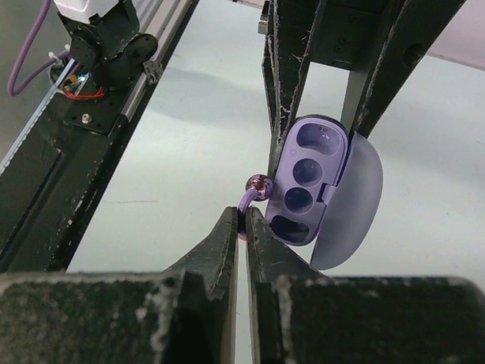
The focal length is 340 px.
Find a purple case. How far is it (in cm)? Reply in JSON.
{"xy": [313, 156], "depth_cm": 14.7}
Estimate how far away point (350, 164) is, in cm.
14.2
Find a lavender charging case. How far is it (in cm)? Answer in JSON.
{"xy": [328, 181], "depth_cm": 14.7}
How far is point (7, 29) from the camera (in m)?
0.566
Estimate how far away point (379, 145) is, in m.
0.532
